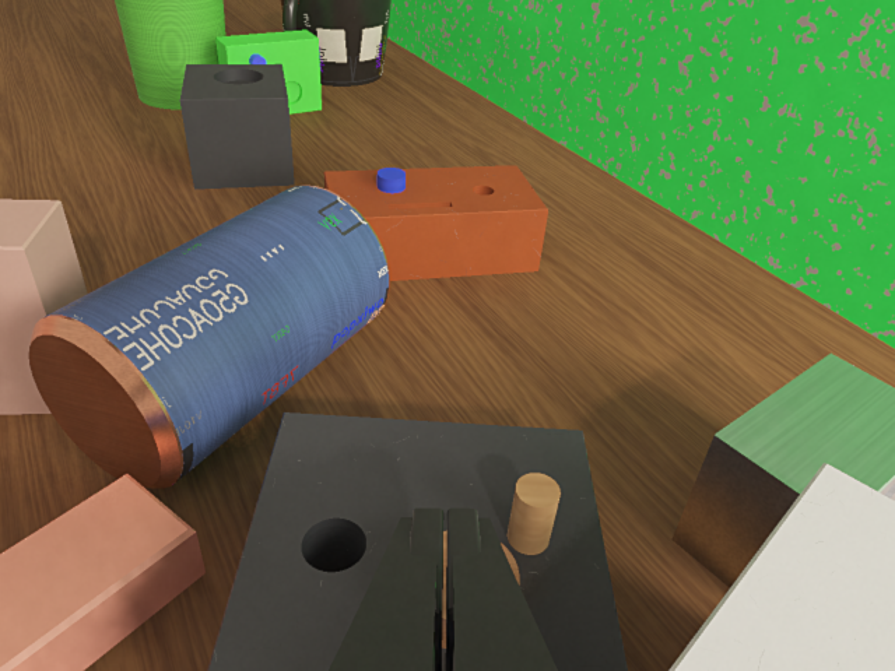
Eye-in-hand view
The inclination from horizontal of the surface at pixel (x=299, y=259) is 38 degrees.
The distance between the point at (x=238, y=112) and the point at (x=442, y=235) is 15.0 cm.
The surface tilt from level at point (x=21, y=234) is 1 degree.
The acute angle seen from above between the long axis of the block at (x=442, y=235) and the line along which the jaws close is 13 degrees.
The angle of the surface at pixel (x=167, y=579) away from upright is 0 degrees.
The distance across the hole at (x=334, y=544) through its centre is 1.7 cm.
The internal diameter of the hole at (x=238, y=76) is 2.9 cm.
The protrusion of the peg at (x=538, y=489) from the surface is 1.9 cm.
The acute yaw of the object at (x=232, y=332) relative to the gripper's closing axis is 60 degrees.
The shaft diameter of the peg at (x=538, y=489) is 1.1 cm.
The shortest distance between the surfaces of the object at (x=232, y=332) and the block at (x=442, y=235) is 2.2 cm.
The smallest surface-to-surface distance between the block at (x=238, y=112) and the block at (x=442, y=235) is 6.3 cm.
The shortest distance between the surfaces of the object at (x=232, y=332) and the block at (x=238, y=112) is 12.1 cm.
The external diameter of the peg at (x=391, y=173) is 1.4 cm.
